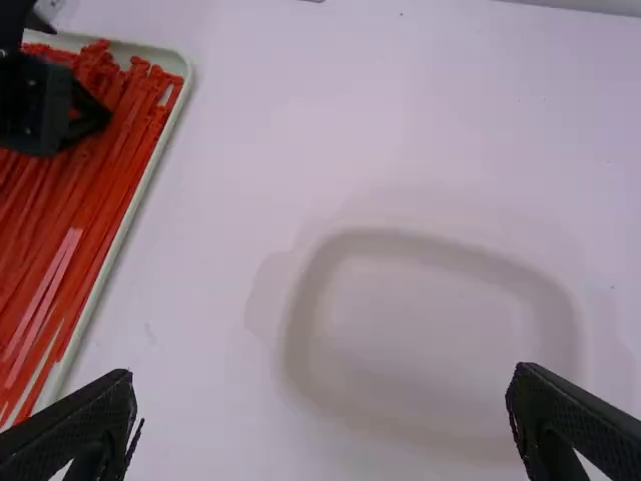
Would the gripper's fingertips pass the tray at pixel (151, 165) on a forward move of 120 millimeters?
No.

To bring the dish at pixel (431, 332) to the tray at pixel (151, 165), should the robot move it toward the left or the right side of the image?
Left.

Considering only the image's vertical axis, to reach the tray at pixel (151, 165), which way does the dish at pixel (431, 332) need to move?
Up.

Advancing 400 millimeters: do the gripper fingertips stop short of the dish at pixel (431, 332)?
No.

